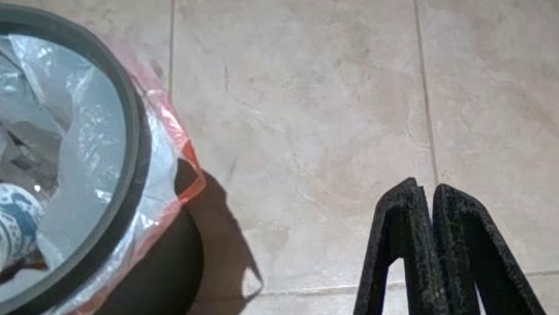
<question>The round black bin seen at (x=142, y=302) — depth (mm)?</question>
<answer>Close to 619 millimeters.</answer>
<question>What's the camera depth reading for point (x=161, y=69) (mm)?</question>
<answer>I'd estimate 850 millimeters.</answer>
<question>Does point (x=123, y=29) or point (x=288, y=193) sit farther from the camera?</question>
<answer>Point (x=123, y=29), it's more distant.</answer>
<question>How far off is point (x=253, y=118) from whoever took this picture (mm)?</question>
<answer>804 millimeters.</answer>
